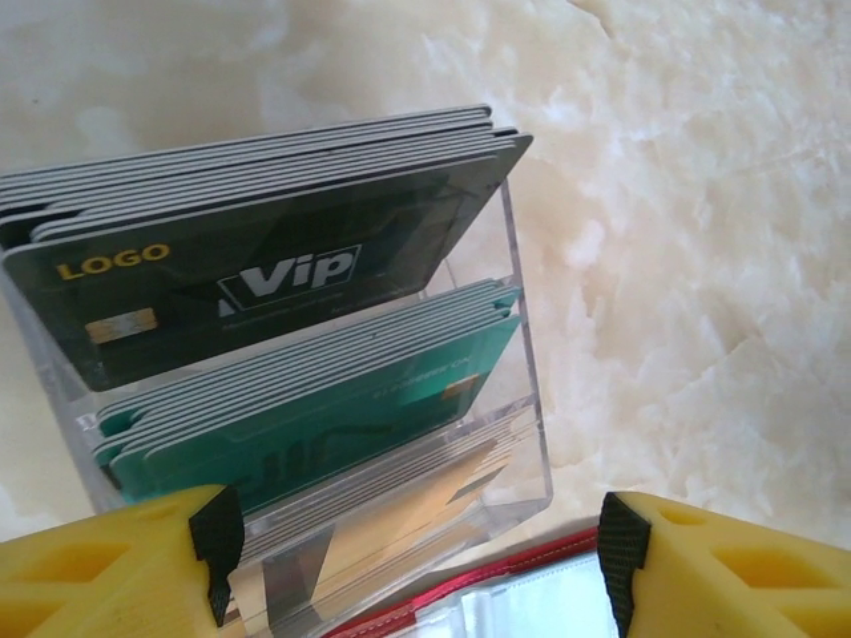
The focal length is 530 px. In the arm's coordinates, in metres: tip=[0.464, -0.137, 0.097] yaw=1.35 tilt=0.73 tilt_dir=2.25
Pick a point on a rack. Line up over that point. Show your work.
Rack: pixel (524, 386)
Going straight down, the gripper lands at: (365, 486)
Offset right in the picture ~ 0.088 m
Offset up in the picture ~ 0.020 m
Picture right, in the arm's axes = (cos(yaw), sin(yaw)) = (cos(1.35), sin(1.35)) = (0.219, 0.976)
Picture up, in the arm's axes = (-sin(yaw), cos(yaw)) = (-0.976, 0.219)
Move = offset right * picture right + offset up * picture up = 0.088 * (0.219, 0.976) + 0.020 * (-0.976, 0.219) = (0.000, 0.090) m
Target = tip + move = (0.464, -0.137) + (0.000, 0.090) = (0.464, -0.047) m
Length of the move = sqrt(0.000**2 + 0.090**2) = 0.090 m
Already lined up (within 0.02 m)? 0.090 >= 0.02, so no
